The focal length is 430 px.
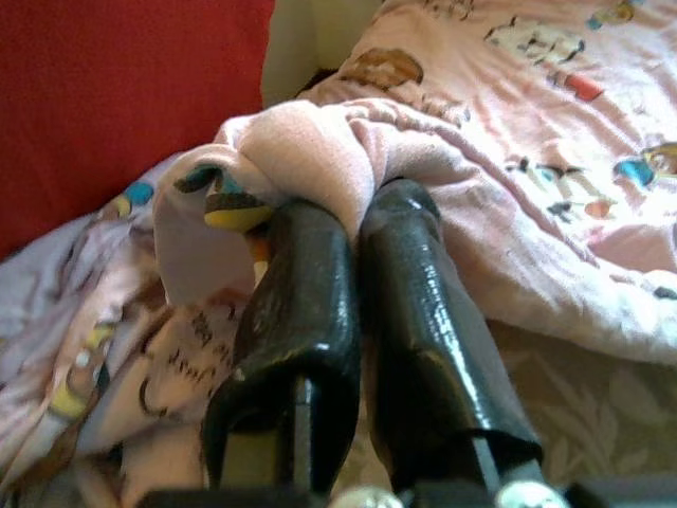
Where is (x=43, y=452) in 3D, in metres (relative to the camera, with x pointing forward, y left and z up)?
(0.289, 0.198, -0.139)

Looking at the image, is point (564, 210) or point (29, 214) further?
point (564, 210)

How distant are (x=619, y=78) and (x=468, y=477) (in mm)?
870

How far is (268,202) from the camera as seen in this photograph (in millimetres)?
80

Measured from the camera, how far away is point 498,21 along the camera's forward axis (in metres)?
0.904

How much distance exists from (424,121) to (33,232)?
1.599 ft

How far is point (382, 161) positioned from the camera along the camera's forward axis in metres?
0.089

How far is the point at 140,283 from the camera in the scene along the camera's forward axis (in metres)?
0.366

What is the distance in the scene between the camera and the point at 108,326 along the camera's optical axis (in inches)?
13.11

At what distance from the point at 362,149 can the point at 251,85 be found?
0.638 meters

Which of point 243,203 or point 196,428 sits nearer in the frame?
point 243,203

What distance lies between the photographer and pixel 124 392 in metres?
0.325

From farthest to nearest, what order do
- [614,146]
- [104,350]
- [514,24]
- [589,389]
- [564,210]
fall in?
[514,24], [614,146], [564,210], [589,389], [104,350]

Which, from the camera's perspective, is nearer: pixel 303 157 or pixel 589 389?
pixel 303 157

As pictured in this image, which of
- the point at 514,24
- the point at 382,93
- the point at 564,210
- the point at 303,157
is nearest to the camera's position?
the point at 303,157

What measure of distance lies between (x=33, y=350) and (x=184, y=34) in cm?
35.9

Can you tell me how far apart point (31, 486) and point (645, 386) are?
0.511 m

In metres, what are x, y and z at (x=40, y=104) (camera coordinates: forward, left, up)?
(0.374, 0.260, 0.127)

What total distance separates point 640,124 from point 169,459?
2.432ft

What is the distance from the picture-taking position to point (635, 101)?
0.672 meters

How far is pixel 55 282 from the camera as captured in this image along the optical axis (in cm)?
42.8

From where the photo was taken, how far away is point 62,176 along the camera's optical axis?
0.440 meters

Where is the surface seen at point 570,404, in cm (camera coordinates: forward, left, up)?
(37.1, -20.7, -13.8)
